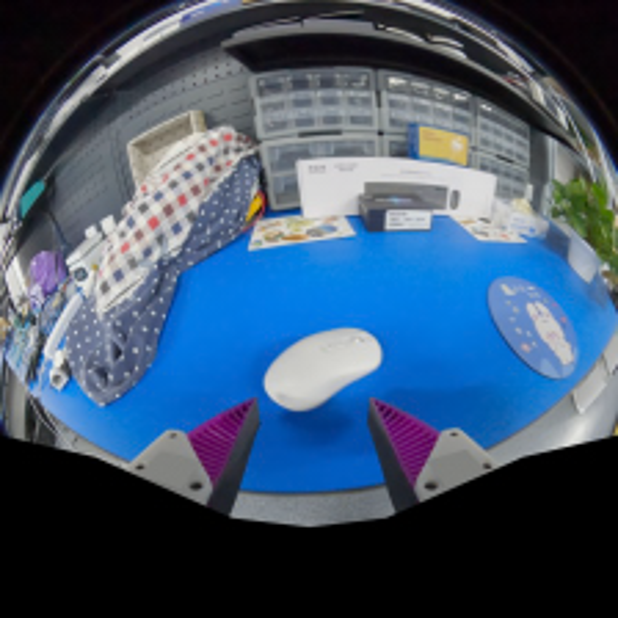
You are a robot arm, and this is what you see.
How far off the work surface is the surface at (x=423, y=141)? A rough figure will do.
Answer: Its height is 19 cm.
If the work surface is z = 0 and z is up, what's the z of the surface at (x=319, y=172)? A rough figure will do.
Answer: It's 11 cm up.
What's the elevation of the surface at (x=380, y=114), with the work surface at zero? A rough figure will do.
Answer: Its height is 25 cm.
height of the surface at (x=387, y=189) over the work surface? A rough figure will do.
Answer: It's 7 cm up.
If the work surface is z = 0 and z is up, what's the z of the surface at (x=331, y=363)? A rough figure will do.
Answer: It's 3 cm up.
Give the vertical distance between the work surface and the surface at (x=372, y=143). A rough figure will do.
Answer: It's 17 cm up.
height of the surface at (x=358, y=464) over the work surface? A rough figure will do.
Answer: Its height is 0 cm.
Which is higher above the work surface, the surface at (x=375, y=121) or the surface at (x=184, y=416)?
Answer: The surface at (x=375, y=121) is higher.
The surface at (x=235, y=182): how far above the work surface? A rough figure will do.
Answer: Its height is 12 cm.
